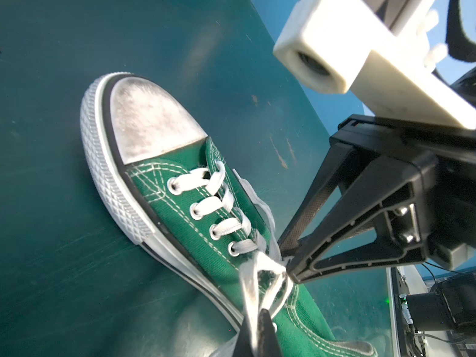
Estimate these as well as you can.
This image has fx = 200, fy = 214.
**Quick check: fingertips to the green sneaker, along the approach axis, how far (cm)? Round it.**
4 cm

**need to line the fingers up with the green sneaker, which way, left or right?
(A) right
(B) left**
B

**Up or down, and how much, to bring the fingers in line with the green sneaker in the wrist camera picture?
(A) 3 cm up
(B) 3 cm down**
A

